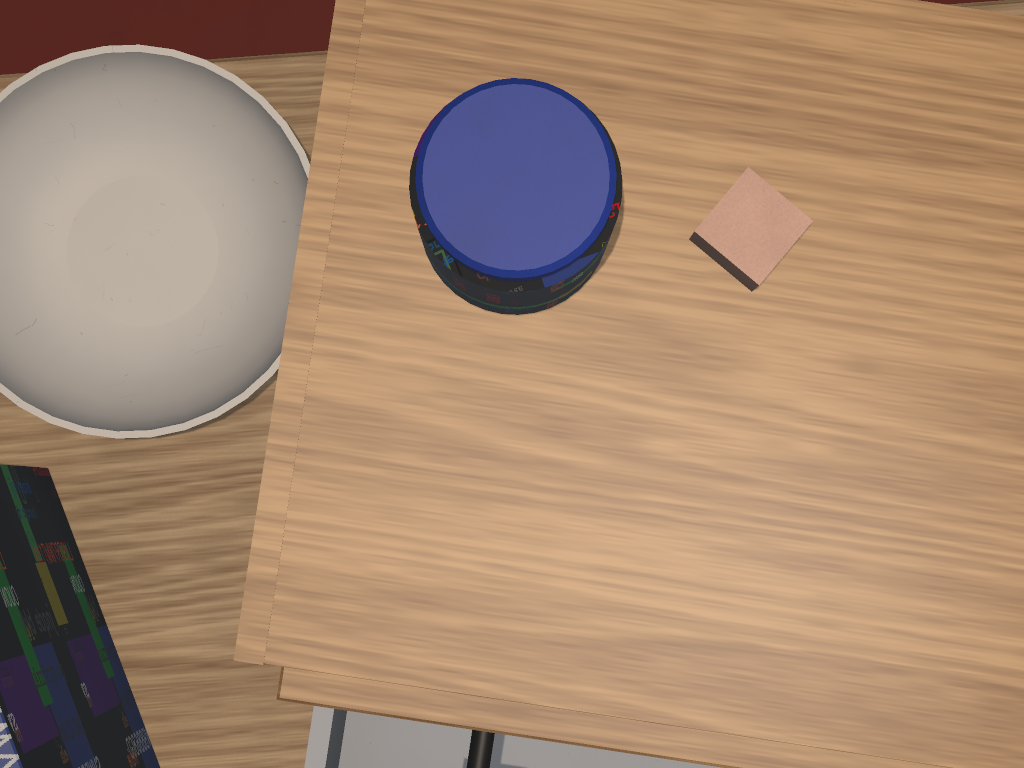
Question: Which sits closer to the camera, the bowl @ (142, 240) or the block @ (750, 229), in this frame?
Answer: the block

Question: Which sits closer to the camera, pixel (193, 173) or the jar @ (515, 195), in this frame?
Answer: the jar @ (515, 195)

Question: Which sits closer to the camera, pixel (802, 755) or pixel (244, 298), in this frame?
Answer: pixel (802, 755)

Question: Which sits closer to the camera, pixel (917, 325) or pixel (78, 194), in this frame?
Answer: pixel (917, 325)

